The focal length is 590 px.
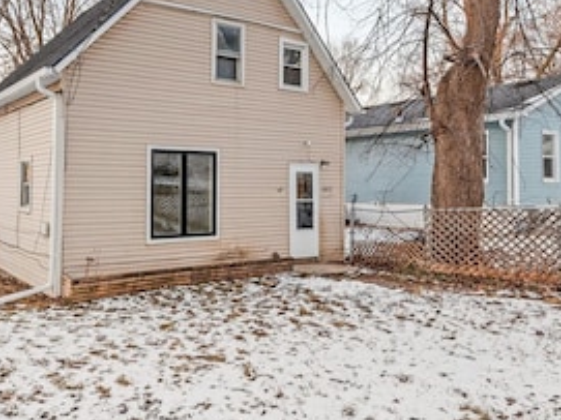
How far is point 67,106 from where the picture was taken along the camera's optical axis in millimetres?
8094

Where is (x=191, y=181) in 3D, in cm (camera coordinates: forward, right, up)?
(956, -152, 50)

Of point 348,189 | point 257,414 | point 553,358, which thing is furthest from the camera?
point 348,189

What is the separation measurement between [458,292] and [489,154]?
9478 mm

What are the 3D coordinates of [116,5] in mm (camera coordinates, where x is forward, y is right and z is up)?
(8697, -2578, 3219)

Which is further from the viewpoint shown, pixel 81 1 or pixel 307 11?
pixel 81 1

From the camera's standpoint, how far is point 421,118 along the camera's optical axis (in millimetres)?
18451

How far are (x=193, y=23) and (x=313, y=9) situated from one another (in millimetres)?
2145

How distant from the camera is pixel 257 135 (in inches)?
412

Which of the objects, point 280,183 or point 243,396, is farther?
point 280,183

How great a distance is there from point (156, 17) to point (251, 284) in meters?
4.57

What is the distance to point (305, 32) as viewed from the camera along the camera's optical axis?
1109 centimetres

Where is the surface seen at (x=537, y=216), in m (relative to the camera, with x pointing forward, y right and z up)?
(10.53, 4.06, -0.05)

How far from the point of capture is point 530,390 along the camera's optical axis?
516 cm

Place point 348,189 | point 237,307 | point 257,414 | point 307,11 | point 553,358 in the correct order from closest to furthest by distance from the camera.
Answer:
point 257,414 → point 553,358 → point 237,307 → point 307,11 → point 348,189

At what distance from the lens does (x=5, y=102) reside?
32.6 feet

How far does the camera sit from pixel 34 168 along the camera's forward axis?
887cm

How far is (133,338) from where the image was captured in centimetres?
631

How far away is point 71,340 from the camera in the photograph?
618 centimetres

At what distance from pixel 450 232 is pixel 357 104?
2.99m

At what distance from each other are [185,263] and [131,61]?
11.0 ft

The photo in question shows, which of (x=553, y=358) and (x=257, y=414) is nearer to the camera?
(x=257, y=414)

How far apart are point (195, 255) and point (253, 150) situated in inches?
85.7
